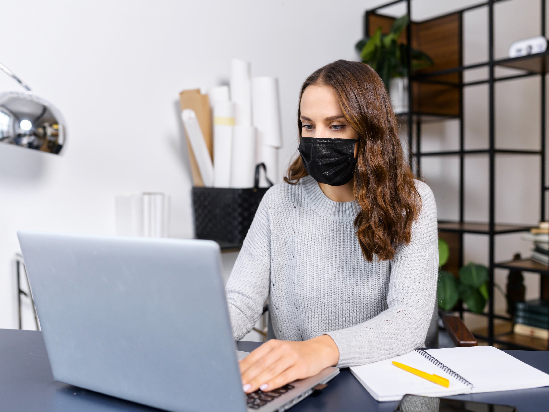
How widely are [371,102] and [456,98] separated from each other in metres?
2.05

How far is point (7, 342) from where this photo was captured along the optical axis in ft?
3.12

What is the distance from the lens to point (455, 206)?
120 inches

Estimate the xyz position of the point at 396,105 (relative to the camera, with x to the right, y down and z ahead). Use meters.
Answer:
(0.66, -0.54, 2.63)

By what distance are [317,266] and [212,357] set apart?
0.65 m

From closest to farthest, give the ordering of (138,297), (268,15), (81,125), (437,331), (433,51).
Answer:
(138,297) < (437,331) < (81,125) < (268,15) < (433,51)

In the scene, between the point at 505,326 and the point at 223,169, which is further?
the point at 505,326

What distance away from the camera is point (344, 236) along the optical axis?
3.90 ft

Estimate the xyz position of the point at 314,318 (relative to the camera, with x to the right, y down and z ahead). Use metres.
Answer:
(0.10, 0.28, 1.19)

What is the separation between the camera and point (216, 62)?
220 cm

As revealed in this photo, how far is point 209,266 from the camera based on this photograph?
524 mm

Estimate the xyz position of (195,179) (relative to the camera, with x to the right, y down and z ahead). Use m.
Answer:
(-0.34, -0.11, 2.08)

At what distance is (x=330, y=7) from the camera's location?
2.59 meters

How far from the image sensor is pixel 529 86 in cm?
331

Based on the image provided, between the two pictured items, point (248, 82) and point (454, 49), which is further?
point (454, 49)

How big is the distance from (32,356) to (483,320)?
9.54 ft

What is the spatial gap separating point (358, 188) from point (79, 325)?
678 mm

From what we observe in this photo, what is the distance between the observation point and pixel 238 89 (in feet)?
6.85

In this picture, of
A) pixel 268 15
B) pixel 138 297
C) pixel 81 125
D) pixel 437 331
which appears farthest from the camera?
pixel 268 15

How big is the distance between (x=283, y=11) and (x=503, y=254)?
2.08 meters

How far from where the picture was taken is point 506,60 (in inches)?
87.9

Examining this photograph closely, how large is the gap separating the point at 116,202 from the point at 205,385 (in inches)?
59.4

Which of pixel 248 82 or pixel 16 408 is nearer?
pixel 16 408
